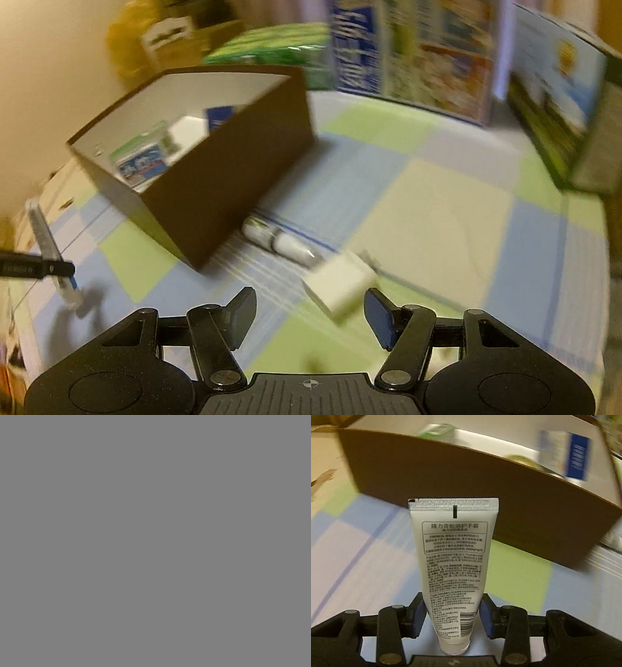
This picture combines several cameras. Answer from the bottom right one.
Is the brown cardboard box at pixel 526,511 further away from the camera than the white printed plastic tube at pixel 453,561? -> Yes.
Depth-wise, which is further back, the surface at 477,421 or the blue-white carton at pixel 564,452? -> The surface at 477,421 is more distant.
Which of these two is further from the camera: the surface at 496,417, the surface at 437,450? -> It would be the surface at 496,417.
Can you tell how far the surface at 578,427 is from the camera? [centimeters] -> Looks like 31.2 cm.
